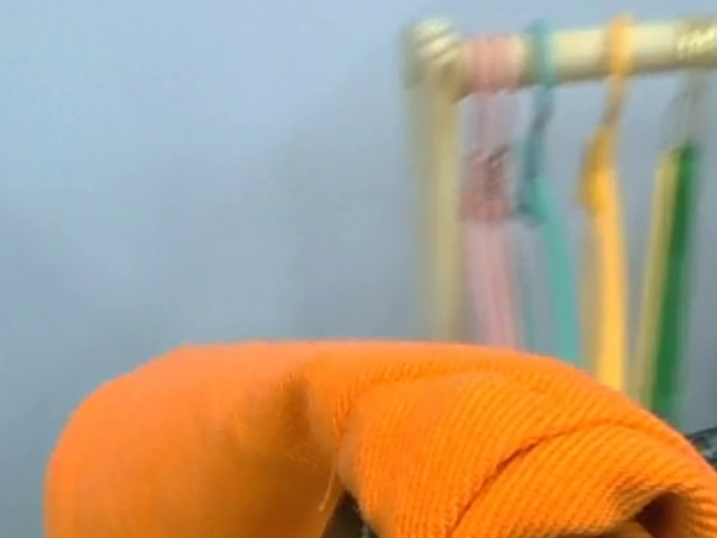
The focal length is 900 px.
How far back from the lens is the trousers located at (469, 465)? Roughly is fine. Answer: 10cm
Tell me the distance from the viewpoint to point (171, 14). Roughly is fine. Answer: 72cm
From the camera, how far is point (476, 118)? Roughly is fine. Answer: 51cm
